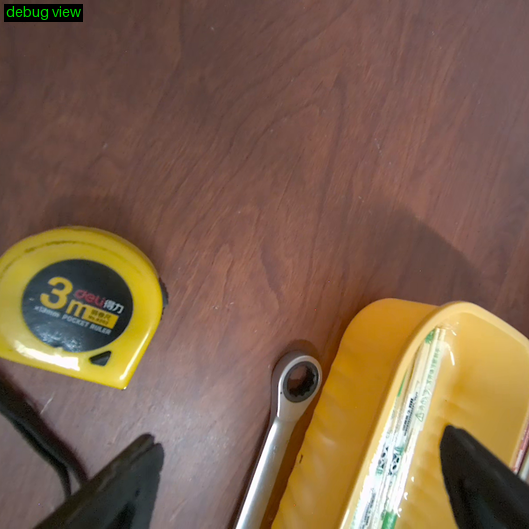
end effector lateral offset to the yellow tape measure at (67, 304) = left by 3.5 inches
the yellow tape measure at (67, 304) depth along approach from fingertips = 1.2 inches
